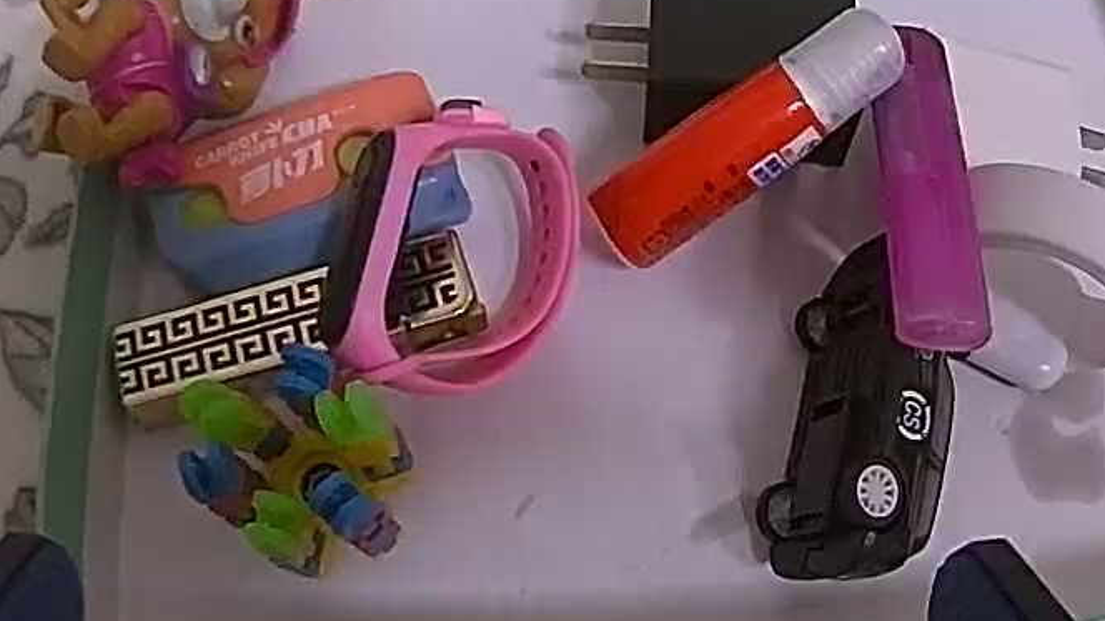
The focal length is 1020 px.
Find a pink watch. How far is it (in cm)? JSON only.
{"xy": [353, 335], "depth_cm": 19.5}
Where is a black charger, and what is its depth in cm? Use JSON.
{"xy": [713, 27], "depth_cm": 23.2}
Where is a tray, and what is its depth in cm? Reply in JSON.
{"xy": [574, 508], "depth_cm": 21.0}
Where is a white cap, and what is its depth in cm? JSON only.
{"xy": [852, 57], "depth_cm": 20.1}
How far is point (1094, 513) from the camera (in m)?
0.203
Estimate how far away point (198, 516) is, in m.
0.211
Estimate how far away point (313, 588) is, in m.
0.204
